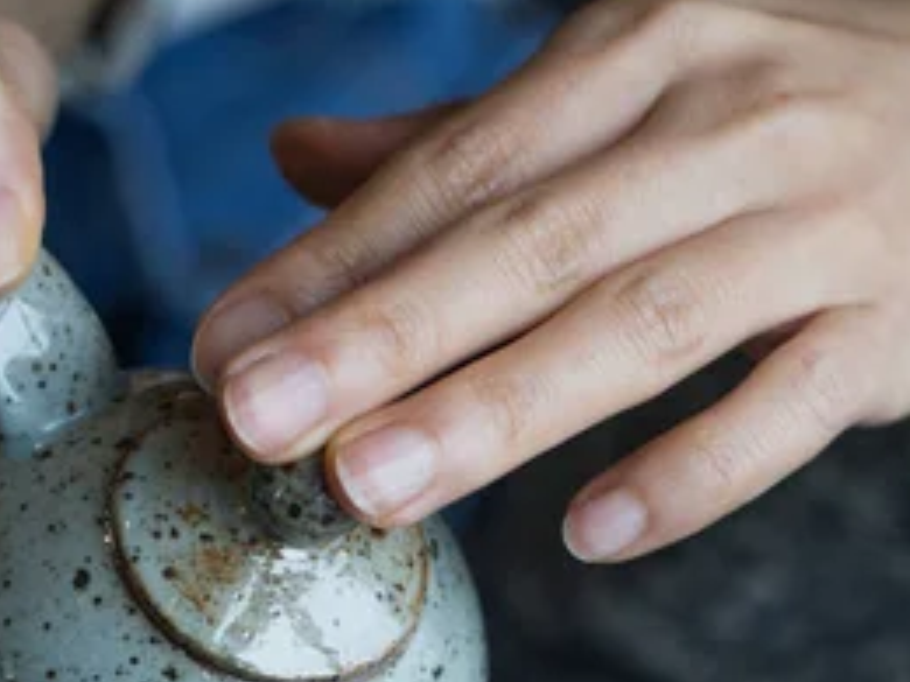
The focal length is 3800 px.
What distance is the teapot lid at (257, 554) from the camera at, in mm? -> 480 mm.
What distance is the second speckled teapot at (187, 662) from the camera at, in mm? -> 475 mm.
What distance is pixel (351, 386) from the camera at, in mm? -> 489 mm.
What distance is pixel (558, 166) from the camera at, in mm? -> 545 mm.
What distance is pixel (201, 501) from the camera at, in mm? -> 480 mm.
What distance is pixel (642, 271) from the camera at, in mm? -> 528 mm.
